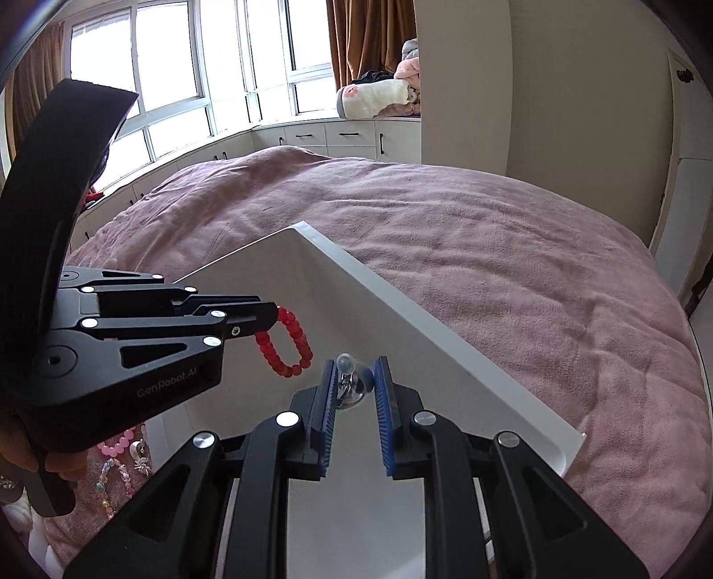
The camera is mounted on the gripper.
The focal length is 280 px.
Query: how far is the point at [493, 356] from the point at [364, 132] in real life
(in centimetres) Tell me briefly.
Result: roughly 158.2 cm
Query: The point at [377, 344] or the point at [364, 132]: which one is nearer the camera? Tell me briefly.
Result: Should be the point at [377, 344].
Query: Of the point at [493, 356] and the point at [264, 444], which is a longer way from the camera? Tell me briefly.
Result: The point at [493, 356].
Query: Please give distance of the point at [197, 121] from the point at [297, 120]. (in centimetres) Tell me briefly.
Result: Around 115.2 cm, point to point.
Query: Camera-to-point at [297, 120] range? (in centimetres) Answer in a sentence.
Result: It's about 160.7 cm away.
Query: So how far is the point at [377, 344] from the point at [264, 444]? (in centimetres) Tell me briefly.
Result: Roughly 14.7 cm.
Query: Which sits closer to the camera, the point at [269, 150] or the point at [197, 121], in this frame? Tell me briefly.
Result: Going with the point at [269, 150].
